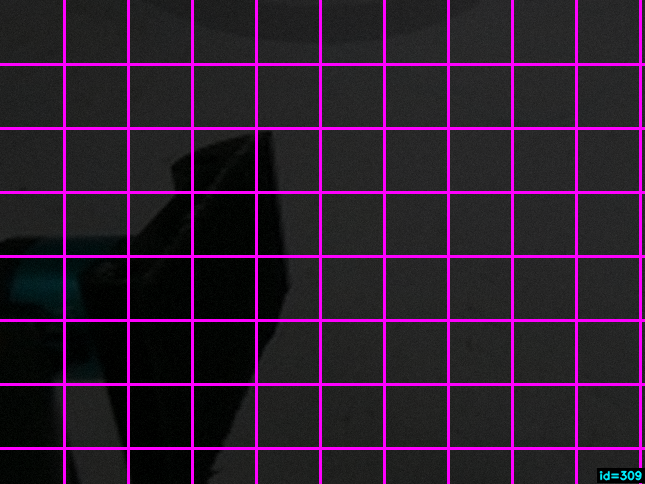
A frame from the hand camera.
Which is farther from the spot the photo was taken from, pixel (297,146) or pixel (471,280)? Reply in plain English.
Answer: The farther one is pixel (297,146).
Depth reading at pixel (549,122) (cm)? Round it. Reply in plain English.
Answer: It's about 23 cm away.
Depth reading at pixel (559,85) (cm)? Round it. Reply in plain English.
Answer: It's about 24 cm away.
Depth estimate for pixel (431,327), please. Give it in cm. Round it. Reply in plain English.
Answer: It's 18 cm away.
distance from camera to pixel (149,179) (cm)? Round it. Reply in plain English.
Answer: About 22 cm from the camera.
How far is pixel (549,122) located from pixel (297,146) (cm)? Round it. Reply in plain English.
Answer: Estimated: 8 cm.
